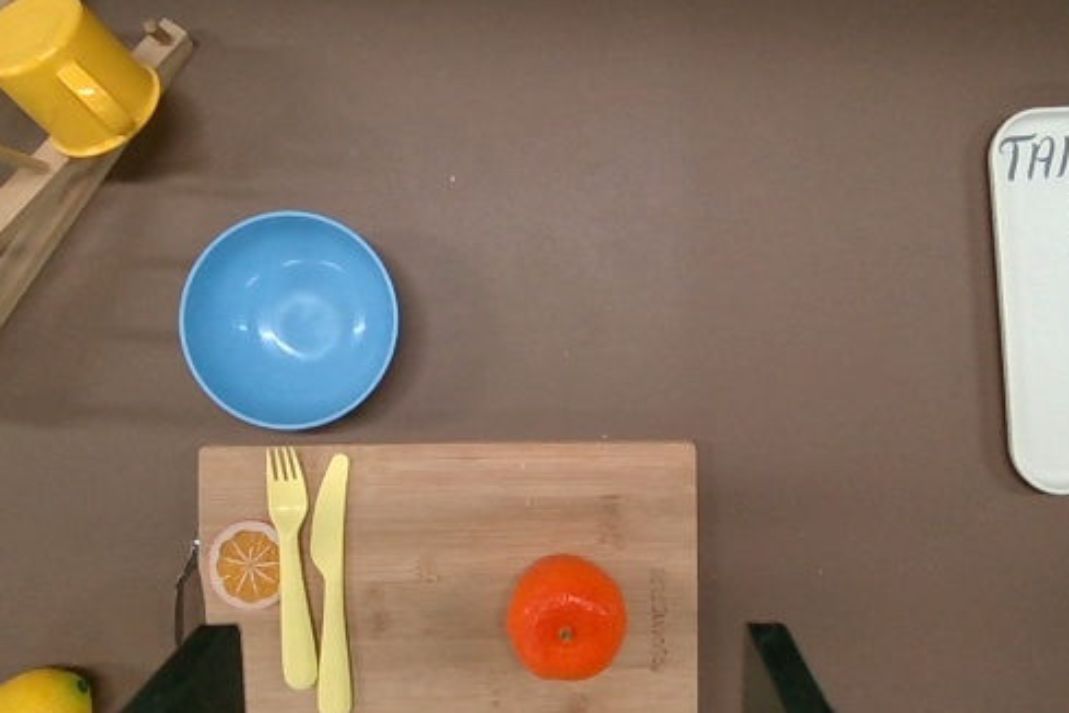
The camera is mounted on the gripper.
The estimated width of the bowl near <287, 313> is 131 millimeters.
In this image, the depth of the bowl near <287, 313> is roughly 553 millimeters.
